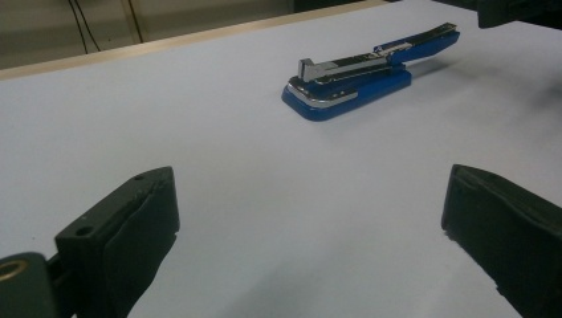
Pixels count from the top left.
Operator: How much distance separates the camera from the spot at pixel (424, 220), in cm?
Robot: 17.1 cm.
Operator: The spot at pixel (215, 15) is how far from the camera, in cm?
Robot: 145.4 cm.
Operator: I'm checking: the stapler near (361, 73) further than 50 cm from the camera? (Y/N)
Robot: N.
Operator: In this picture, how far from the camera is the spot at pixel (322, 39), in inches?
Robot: 15.3 in.
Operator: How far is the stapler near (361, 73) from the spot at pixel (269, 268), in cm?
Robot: 19.4 cm.
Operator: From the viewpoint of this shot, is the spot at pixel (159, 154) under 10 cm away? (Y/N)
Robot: N.
